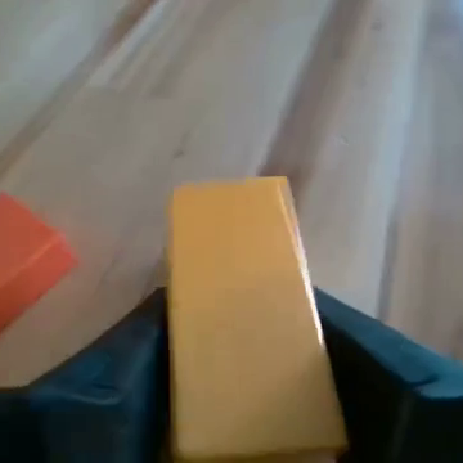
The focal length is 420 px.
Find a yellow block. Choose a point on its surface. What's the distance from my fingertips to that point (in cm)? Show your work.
Where the fingertips would meet: pixel (244, 304), depth ~ 10.9 cm
Yellow block: pixel (255, 405), depth ~ 7.4 cm
Forward = object depth - fingertip depth = 7.4 - 10.9 = -3.5 cm
Right of the fingertips ~ -0.1 cm
Down from the fingertips ~ 1.2 cm
Straight-line distance = sqrt(forward**2 + right**2 + down**2) = sqrt((-3.5)**2 + (-0.1)**2 + 1.2**2) = 3.7 cm
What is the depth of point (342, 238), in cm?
12.4
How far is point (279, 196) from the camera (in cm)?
9.9
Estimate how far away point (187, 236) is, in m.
0.095
